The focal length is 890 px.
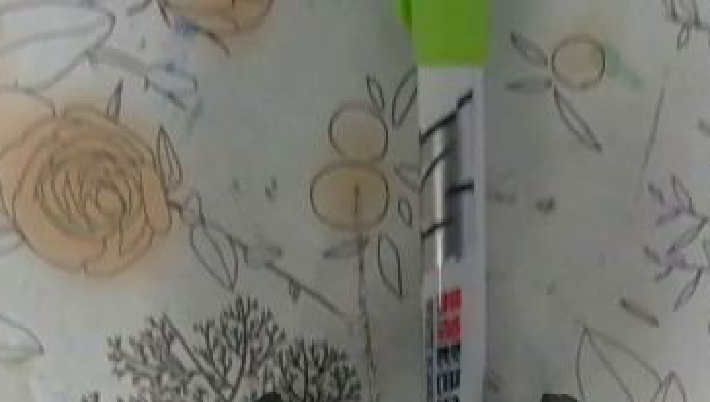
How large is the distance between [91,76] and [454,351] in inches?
2.81

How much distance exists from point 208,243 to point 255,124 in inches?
0.82

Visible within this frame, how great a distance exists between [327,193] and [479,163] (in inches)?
1.00

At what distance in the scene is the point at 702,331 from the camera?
14.5 centimetres

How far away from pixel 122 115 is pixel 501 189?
61 millimetres

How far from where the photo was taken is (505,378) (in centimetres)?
14.8

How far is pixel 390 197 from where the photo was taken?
0.145m

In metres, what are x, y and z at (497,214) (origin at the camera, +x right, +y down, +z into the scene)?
(0.023, 0.002, 0.144)

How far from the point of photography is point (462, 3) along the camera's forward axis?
13.1cm

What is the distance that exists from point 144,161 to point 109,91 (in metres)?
0.012

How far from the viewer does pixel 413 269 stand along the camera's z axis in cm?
14.6

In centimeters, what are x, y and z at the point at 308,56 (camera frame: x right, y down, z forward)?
(-0.7, -2.2, 14.3)

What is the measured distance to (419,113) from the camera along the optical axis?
0.444ft

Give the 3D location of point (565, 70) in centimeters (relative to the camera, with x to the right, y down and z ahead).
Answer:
(3.3, -2.0, 14.1)

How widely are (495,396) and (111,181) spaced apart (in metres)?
0.073

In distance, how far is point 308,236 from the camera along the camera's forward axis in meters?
0.146

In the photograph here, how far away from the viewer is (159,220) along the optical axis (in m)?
0.147

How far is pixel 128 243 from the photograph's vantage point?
148mm
